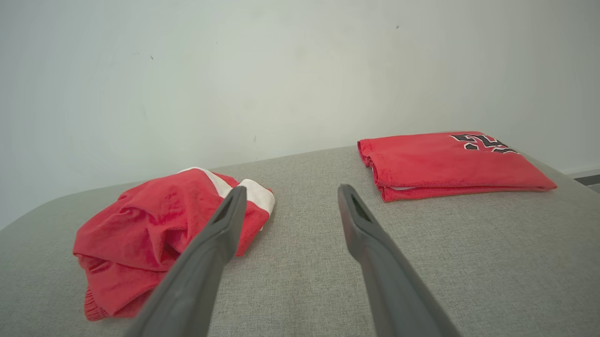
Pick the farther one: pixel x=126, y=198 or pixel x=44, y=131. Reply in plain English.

From the camera's viewpoint, the farther of pixel x=126, y=198 and pixel x=44, y=131 is pixel x=44, y=131.

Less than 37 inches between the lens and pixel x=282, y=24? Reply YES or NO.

YES

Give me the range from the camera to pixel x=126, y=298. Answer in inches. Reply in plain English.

The distance from the camera to pixel x=126, y=298 comes out to 7.8 inches.

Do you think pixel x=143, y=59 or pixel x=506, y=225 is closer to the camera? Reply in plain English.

In the comparison between pixel x=143, y=59 and pixel x=506, y=225, the closer to the camera is pixel x=506, y=225.

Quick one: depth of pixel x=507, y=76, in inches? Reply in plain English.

The camera is separated from pixel x=507, y=76 by 21.0 inches.

